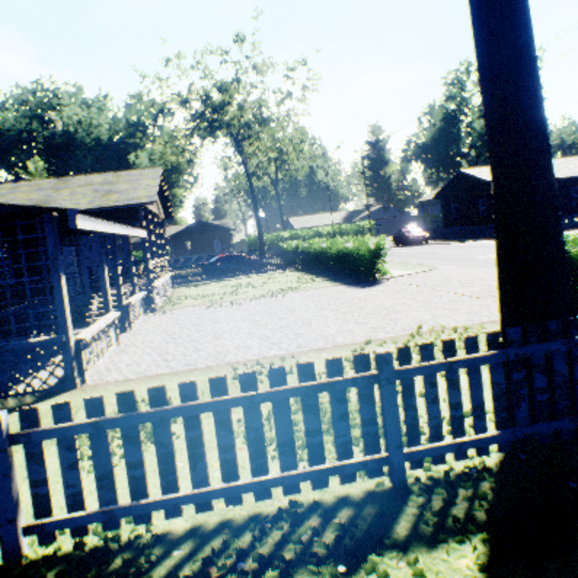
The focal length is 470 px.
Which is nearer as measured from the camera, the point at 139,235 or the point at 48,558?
the point at 48,558

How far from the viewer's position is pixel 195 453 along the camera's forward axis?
4.35 m

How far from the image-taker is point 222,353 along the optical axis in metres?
10.8

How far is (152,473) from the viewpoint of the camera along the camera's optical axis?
5403mm

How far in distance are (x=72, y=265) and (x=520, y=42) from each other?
20.6m

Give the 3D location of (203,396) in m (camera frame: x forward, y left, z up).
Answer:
(7.87, 1.45, -1.78)

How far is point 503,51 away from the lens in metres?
4.90

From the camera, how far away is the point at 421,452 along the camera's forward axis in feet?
15.4

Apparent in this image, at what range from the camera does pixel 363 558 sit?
3.71m

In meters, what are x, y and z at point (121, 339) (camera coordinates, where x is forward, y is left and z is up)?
(13.88, 5.03, -1.50)

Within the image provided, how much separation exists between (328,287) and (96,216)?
12211 millimetres

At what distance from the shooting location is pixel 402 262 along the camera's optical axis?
26834 mm

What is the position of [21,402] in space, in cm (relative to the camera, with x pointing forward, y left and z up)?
(874, 506, -212)

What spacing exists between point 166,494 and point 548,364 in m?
4.12

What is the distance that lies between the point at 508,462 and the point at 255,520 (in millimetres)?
2514

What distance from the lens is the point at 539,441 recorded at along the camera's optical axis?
4980mm

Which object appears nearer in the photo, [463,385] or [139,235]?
[463,385]

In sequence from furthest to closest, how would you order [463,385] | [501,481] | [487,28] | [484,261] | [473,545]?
[484,261], [463,385], [487,28], [501,481], [473,545]

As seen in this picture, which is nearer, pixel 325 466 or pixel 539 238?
pixel 325 466

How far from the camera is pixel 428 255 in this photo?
30.9m

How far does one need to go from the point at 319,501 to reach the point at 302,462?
0.90 meters

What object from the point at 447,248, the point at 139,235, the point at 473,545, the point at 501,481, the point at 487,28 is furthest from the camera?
the point at 447,248

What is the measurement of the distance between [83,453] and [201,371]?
3508mm
